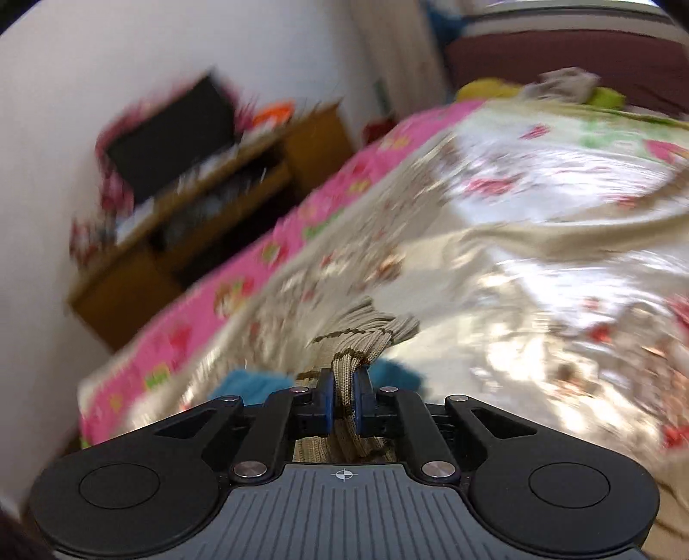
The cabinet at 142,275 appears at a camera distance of 94 centimeters.
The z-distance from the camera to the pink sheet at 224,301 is 61 centimeters.
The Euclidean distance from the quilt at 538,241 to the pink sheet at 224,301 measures 56 centimeters.
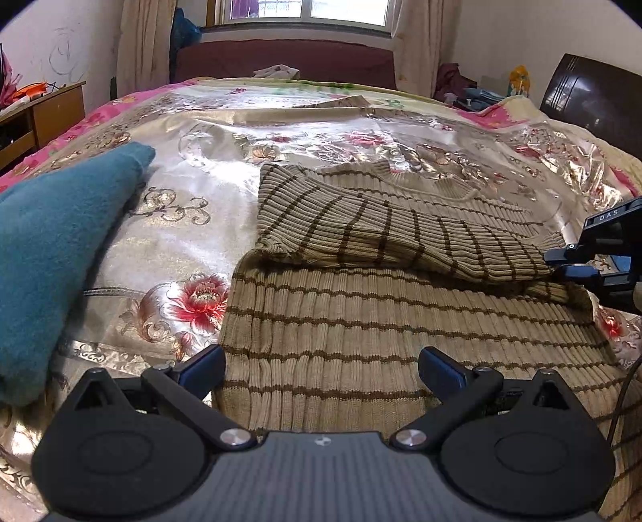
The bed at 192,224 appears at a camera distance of 26 centimeters.
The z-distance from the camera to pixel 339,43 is 162 centimeters.
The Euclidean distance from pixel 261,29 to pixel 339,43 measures 60 centimeters.
